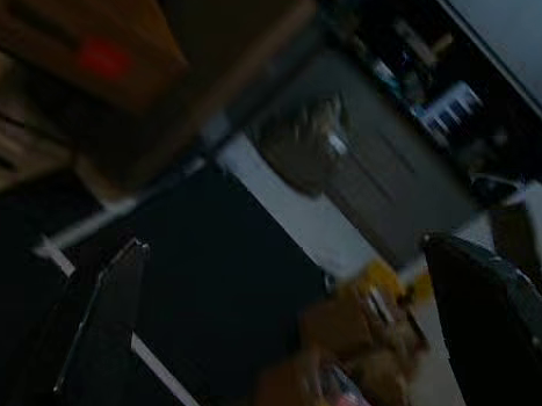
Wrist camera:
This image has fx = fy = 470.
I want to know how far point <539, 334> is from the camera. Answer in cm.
7 centimeters
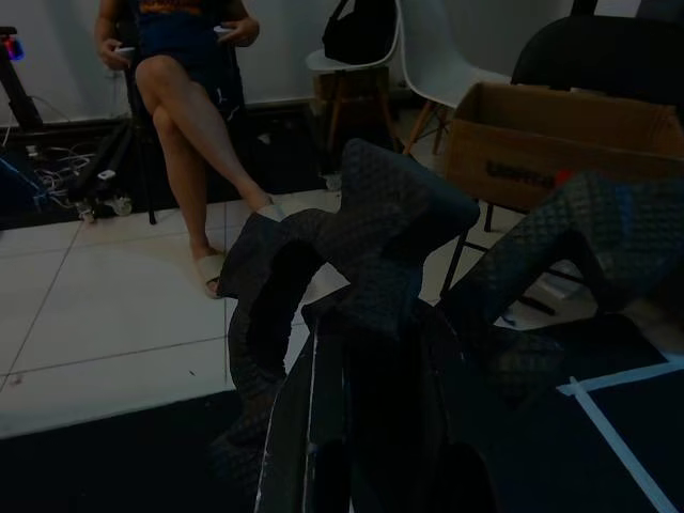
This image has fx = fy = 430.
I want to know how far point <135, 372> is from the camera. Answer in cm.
105 centimeters
